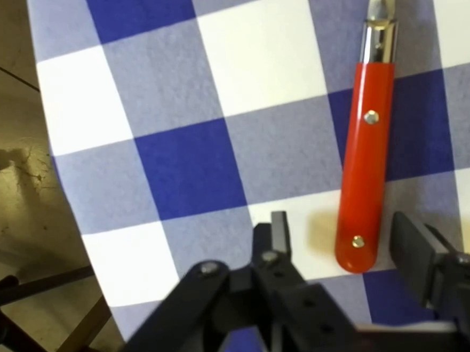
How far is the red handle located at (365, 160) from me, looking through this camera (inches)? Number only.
6.1

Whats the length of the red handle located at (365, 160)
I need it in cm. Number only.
8.8

